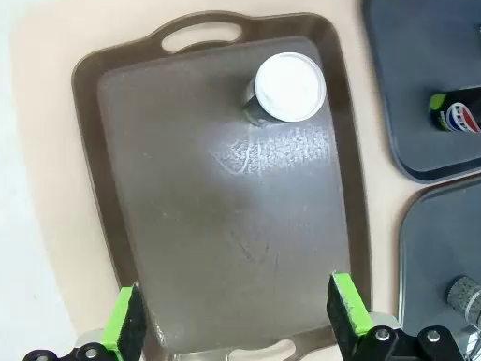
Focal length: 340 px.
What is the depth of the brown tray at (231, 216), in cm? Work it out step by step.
Actual size ≈ 28.7 cm
Opposite edges: (102, 220), (360, 168)
Size in pixels = √((360 - 102)² + (220 - 168)²) = 263 px
Depth = focal length × actual size / size in pixels = 340 × 28.7 / 263 = 37.1 cm
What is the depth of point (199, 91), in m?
0.350
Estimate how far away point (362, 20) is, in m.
0.343
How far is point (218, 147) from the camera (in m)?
0.359
